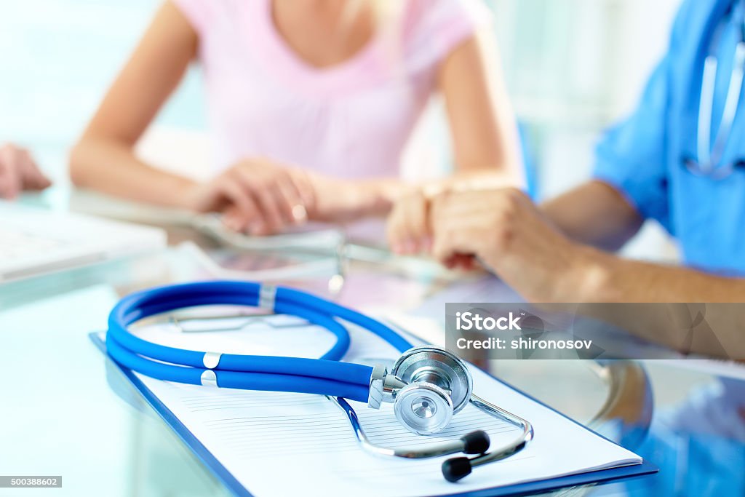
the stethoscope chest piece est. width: 0.047 m
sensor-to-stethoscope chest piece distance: 0.600 m
